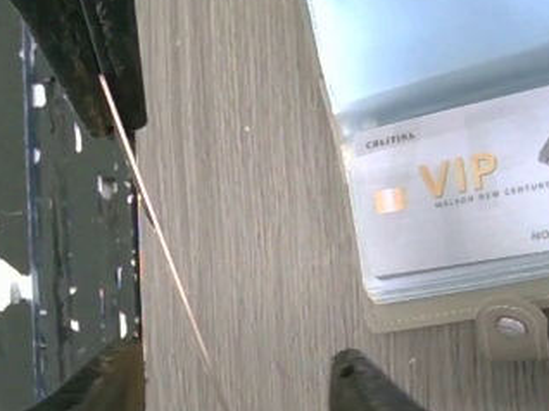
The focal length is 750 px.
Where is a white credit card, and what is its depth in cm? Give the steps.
Pixel: (484, 182)
Edges: (472, 104), (498, 257)
Size in pixels = sqrt((498 - 472)^2 + (257 - 104)^2) = 155 px
Physical size: about 5.3 cm
Depth = focal length * physical size / size in pixels = 750 * 5.3 / 155 = 25.6 cm
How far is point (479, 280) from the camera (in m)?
0.256
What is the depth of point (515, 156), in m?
0.250
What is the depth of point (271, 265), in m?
0.307
